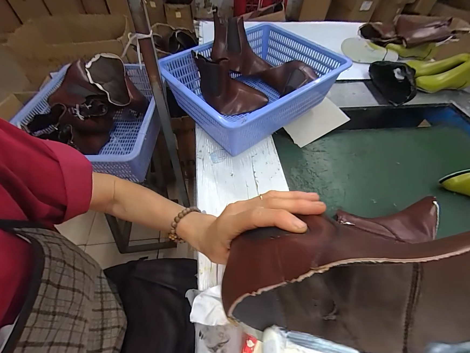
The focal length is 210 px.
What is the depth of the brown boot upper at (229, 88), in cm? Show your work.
Endpoints: (191, 51), (257, 109)
Real size ≈ 28.8 cm
Size in pixels = √((257 − 191)² + (109 − 51)²) = 88 px
Distance from the camera = focal length × real size ÷ size in pixels = 210 × 28.8 ÷ 88 = 68.7 cm
